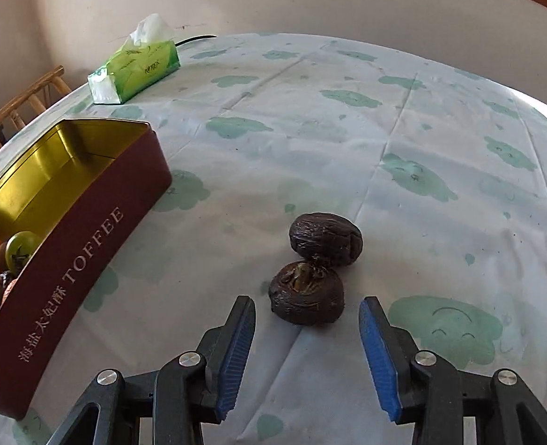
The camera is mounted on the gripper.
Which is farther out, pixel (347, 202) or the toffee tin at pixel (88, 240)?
Pixel (347, 202)
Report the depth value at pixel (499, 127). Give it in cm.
25.0 cm
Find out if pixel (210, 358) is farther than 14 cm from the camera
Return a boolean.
False
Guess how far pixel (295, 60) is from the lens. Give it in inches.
15.2 in
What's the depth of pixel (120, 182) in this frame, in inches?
6.7 in
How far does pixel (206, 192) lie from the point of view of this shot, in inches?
8.1 in
